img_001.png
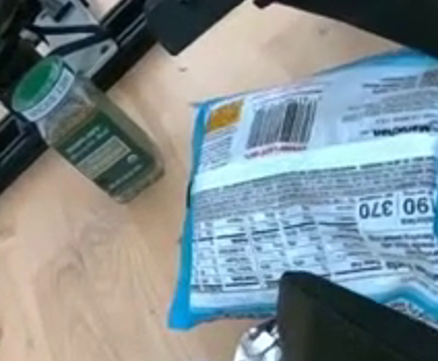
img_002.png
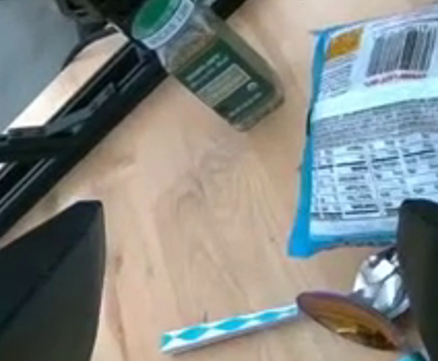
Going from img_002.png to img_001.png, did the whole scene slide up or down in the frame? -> down
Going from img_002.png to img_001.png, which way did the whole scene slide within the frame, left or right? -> left
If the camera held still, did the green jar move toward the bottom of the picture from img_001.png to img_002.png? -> no
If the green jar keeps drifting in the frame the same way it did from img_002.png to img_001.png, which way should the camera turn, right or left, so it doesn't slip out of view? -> left
